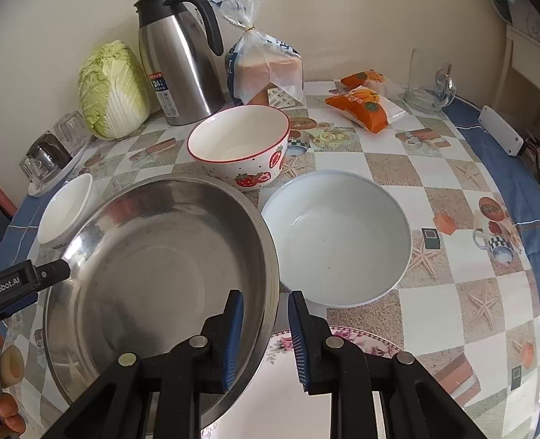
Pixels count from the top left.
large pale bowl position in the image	[338, 237]
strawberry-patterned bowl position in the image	[239, 145]
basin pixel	[158, 264]
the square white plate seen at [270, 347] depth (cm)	Can't see any square white plate.
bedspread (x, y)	Not in view.
